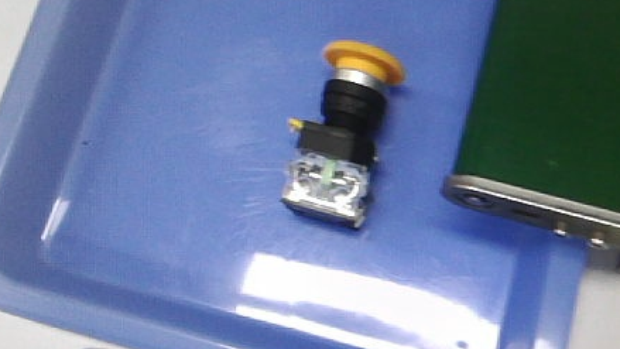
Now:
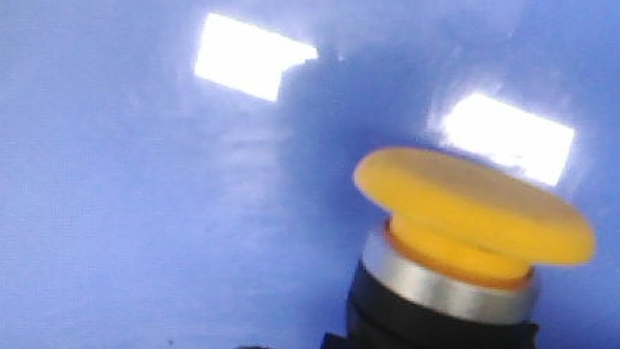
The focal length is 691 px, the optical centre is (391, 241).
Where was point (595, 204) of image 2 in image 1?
[420, 56]
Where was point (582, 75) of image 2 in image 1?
[410, 5]
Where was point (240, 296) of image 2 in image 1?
[260, 104]
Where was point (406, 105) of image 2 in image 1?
[335, 20]
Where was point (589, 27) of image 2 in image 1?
out of view
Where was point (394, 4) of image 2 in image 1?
out of view
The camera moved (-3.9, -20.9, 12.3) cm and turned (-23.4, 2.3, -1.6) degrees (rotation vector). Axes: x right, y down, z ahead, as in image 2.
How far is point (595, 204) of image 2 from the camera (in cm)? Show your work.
In image 1: (420, 56)
Lens distortion: small
Corrected for the turn = (420, 56) rotated by (23.4, -2.3, 1.6) degrees = (406, -305)
Disparity in y = -305 - 204 = -509 px
Pixels from centre = -305 - 241 = -546 px
Depth = (focal length * move down - pixels from centre * move ahead) / disparity = (691 * (-20.9) - (-546) * 12.3) / (-509) = (-14441.9 - (-6715.8)) / (-509) = -7726.1 / (-509) = 15.2 cm
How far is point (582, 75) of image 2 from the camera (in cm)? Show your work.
In image 1: (410, 5)
Lens distortion: small
Corrected for the turn = (410, 5) rotated by (23.4, -2.3, 1.6) degrees = (396, -386)
Disparity in y = -386 - 75 = -461 px
Pixels from centre = -386 - 241 = -627 px
Depth = (focal length * move down - pixels from centre * move ahead) / disparity = (691 * (-20.9) - (-627) * 12.3) / (-461) = (-14441.9 - (-7712.1)) / (-461) = -6729.8 / (-461) = 14.6 cm
